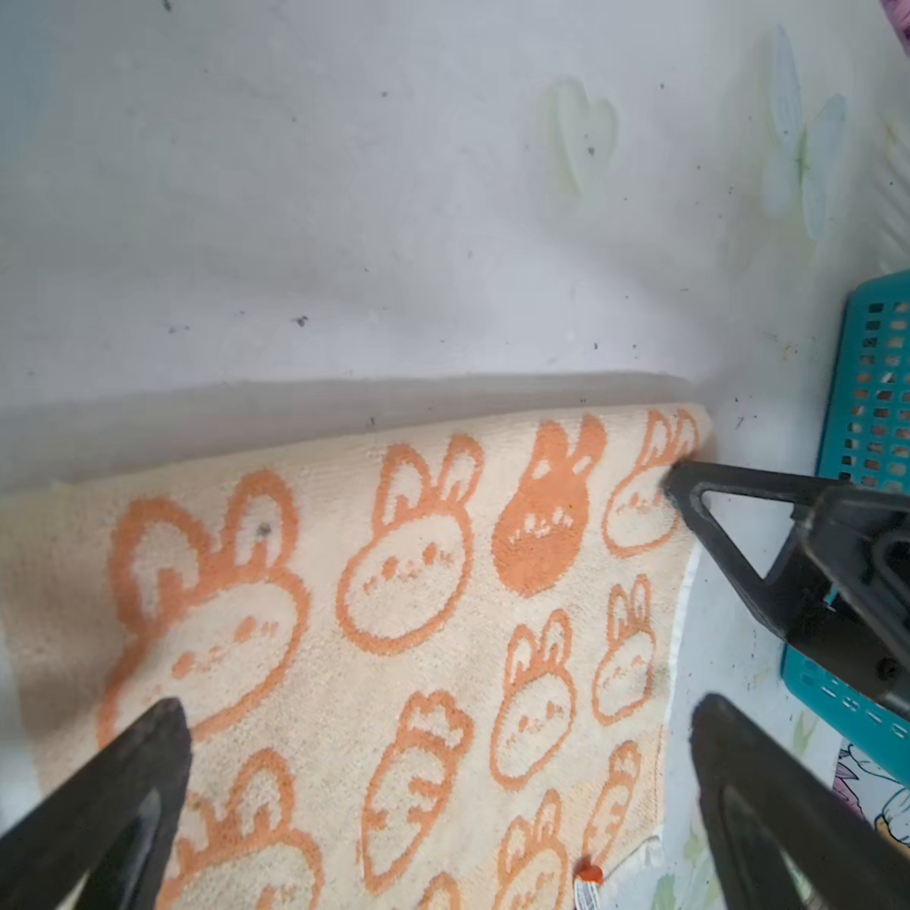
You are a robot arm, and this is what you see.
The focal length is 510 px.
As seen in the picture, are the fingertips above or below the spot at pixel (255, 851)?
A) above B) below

A)

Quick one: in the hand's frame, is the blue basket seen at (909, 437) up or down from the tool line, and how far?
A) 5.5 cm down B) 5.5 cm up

A)

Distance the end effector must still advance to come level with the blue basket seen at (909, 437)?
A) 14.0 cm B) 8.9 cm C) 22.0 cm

C)

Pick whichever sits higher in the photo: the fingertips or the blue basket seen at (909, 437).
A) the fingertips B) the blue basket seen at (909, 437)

B)

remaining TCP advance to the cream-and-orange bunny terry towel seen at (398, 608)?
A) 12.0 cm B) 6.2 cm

B)

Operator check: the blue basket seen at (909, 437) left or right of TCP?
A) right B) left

A)

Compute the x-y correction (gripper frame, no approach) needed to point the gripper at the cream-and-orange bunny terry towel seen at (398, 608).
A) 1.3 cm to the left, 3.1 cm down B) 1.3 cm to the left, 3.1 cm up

A)

